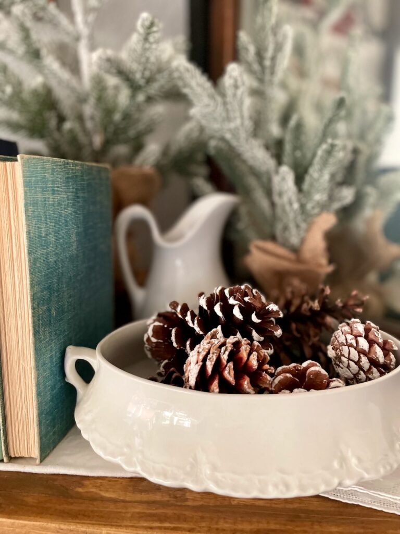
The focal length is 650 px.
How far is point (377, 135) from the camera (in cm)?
67.7
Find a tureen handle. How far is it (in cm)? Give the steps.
Position in the image: (72, 368)
Edges: (76, 401), (80, 347)
Size in the image = sqrt((80 - 76)^2 + (401 - 347)^2) = 54 px
Physical size ≈ 4.0 cm
Distance = focal length * physical size / size in the image = 650 * 4.0 / 54 = 48.1 cm
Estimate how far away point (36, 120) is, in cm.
63.5
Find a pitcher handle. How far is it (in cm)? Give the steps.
Position in the image: (123, 247)
Edges: (134, 204), (134, 311)
Size in the image = 311 - 204 = 107 px
Physical size ≈ 10.3 cm
Distance = focal length * physical size / size in the image = 650 * 10.3 / 107 = 62.6 cm
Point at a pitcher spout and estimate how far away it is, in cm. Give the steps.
Position in the image: (202, 219)
Edges: (165, 245), (237, 195)
Size in the image = sqrt((237 - 165)^2 + (245 - 195)^2) = 88 px
Physical size ≈ 8.4 cm
Distance = focal length * physical size / size in the image = 650 * 8.4 / 88 = 62.0 cm
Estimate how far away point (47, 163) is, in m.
0.45
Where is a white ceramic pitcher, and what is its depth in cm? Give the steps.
Position in the image: (178, 254)
Edges: (132, 308), (232, 195)
Size in the image = sqrt((232 - 132)^2 + (308 - 195)^2) = 151 px
Physical size ≈ 14.4 cm
Distance = focal length * physical size / size in the image = 650 * 14.4 / 151 = 62.0 cm
